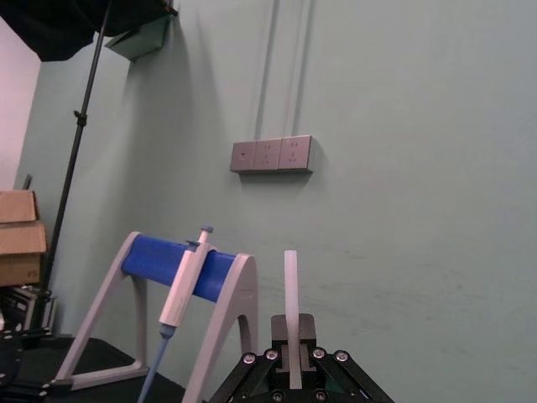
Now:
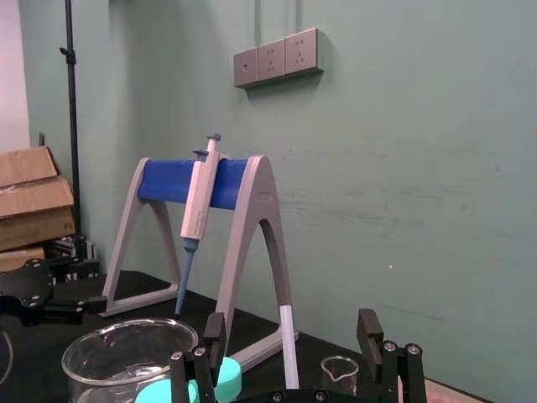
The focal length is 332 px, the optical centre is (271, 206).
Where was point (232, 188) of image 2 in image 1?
[217, 281]
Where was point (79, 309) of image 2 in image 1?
[43, 393]
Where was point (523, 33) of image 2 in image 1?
[480, 174]
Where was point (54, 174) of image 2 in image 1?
[32, 218]
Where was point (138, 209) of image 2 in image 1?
[118, 281]
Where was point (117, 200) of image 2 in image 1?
[92, 255]
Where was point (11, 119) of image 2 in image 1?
[2, 157]
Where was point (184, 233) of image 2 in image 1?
[163, 319]
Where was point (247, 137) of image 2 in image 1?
[235, 217]
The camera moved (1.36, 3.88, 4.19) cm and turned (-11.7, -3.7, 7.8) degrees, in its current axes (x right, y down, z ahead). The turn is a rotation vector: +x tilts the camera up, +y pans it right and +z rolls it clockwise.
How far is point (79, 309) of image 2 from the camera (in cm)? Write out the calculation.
In image 1: (43, 393)
Lens distortion: small
With the camera's turn undone = (43, 393) rotated by (11.7, 3.7, -7.8) degrees = (111, 330)
Disparity in x = 111 - 79 = 32 px
Pixels from centre = 111 - 271 = -160 px
Depth = (focal length * move right - pixels from centre * move ahead) / disparity = (332 * 1.36 - (-160) * 4.19) / 32 = (451.52 - (-670.4)) / 32 = 1121.92 / 32 = 35.1 cm
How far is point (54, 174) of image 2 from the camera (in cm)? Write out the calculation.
In image 1: (32, 218)
Lens distortion: small
With the camera's turn undone = (32, 218) rotated by (11.7, 3.7, -7.8) degrees = (61, 181)
Disparity in x = 61 - 54 = 7 px, too small to triangulate
Depth by eye ≈ 165.8 cm
